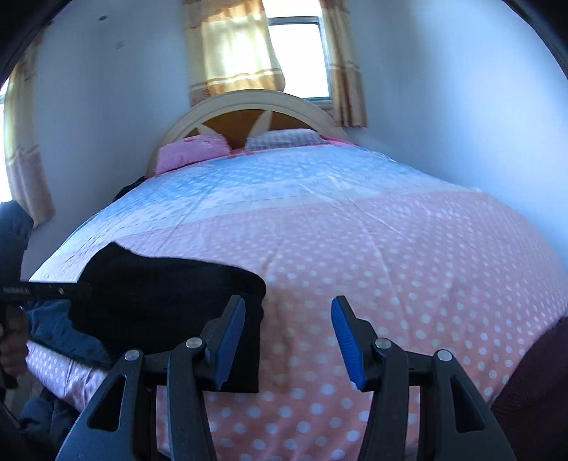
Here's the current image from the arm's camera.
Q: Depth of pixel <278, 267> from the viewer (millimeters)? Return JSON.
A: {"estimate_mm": 290}
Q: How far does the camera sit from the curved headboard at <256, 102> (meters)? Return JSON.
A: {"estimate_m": 1.528}
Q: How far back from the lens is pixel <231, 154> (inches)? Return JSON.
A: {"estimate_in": 54.0}
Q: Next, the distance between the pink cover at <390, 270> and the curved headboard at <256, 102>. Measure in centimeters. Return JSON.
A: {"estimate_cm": 180.6}
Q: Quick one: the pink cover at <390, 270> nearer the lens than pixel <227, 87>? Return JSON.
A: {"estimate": true}
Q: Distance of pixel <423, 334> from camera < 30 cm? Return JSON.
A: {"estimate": true}
